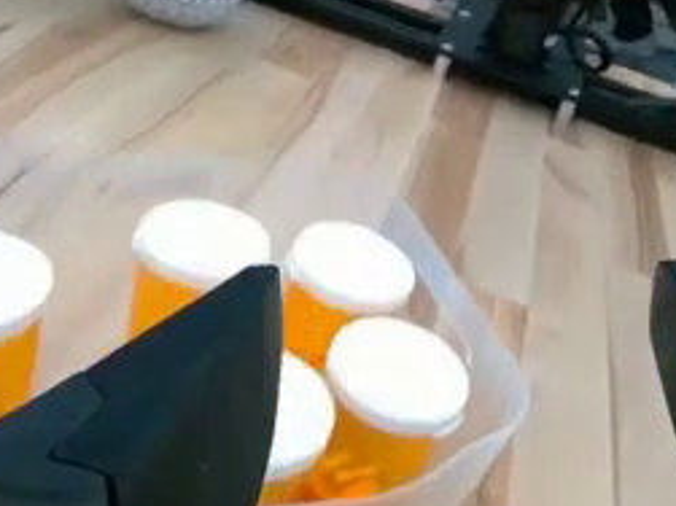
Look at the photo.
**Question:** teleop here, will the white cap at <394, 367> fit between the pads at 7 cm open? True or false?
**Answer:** true

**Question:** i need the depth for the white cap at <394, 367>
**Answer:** Somewhere near 26.8 cm.

